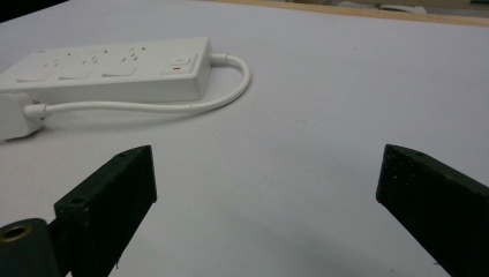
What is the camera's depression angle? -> 44°
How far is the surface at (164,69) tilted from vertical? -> 85°
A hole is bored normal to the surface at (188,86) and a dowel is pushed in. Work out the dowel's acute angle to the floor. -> 5°
